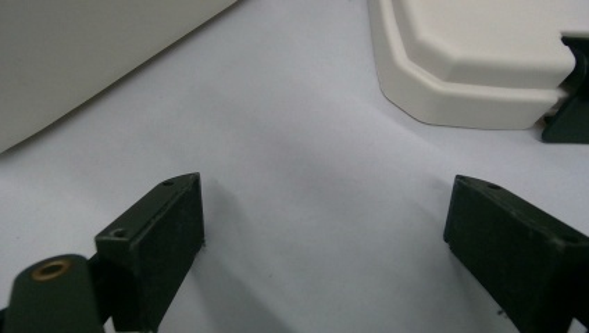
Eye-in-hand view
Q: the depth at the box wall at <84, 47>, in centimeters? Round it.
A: Roughly 11 cm from the viewpoint.
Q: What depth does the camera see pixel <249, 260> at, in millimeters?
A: Its depth is about 96 mm.
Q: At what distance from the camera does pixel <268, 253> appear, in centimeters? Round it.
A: It's about 10 cm away.
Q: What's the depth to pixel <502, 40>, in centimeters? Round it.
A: Close to 10 cm.
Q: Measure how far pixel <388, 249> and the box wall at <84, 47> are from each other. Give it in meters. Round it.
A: Around 0.13 m, point to point.
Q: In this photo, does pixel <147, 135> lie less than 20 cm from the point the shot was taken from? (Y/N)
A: Y
